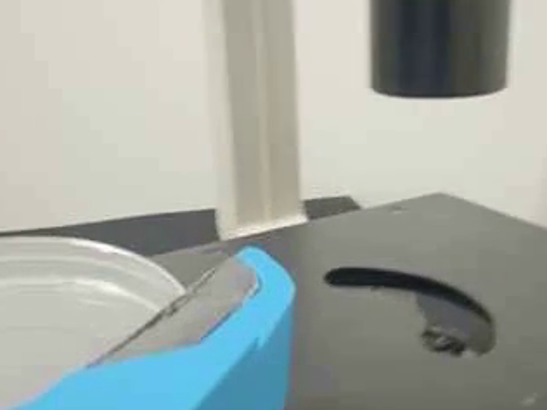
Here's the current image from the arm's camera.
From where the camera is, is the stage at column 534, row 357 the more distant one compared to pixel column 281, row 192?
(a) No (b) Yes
(a) No
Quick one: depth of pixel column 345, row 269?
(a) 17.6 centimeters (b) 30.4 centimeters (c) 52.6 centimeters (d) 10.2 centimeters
(b) 30.4 centimeters
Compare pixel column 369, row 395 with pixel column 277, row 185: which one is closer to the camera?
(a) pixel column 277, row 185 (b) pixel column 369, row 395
(b) pixel column 369, row 395
